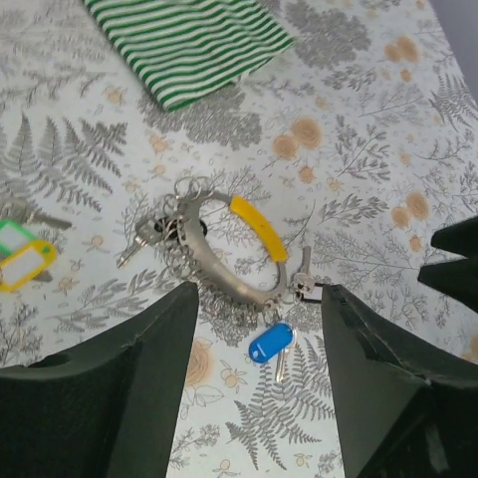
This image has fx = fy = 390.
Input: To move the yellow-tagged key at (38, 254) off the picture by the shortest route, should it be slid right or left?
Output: left
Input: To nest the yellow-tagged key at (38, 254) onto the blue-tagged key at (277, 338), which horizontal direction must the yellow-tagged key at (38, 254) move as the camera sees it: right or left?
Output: right
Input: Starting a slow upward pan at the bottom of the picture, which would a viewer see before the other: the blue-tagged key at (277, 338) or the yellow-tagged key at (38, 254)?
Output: the blue-tagged key
